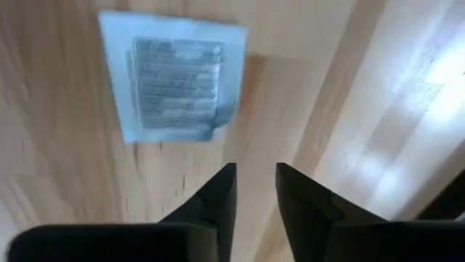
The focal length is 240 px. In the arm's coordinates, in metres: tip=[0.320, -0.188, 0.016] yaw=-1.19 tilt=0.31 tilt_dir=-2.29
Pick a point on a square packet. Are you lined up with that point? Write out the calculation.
Square packet: at (174, 86)
Going straight down, the gripper lands at: (249, 135)
Gap right in the picture ≈ -0.036 m
Gap up in the picture ≈ 0.033 m
Picture right, in the arm's axes = (cos(yaw), sin(yaw)) = (cos(-1.19), sin(-1.19)) = (0.372, -0.928)
Picture up, in the arm's axes = (-sin(yaw), cos(yaw)) = (0.928, 0.372)
Move = gap right * picture right + gap up * picture up = -0.036 * (0.372, -0.928) + 0.033 * (0.928, 0.372) = (0.017, 0.046) m
New position = tip + move = (0.320, -0.188) + (0.017, 0.046) = (0.337, -0.142) m
Length of the move = sqrt(0.017^2 + 0.046^2) = 0.049 m
Lined up (within 0.02 m)? 0.049 >= 0.02, so no
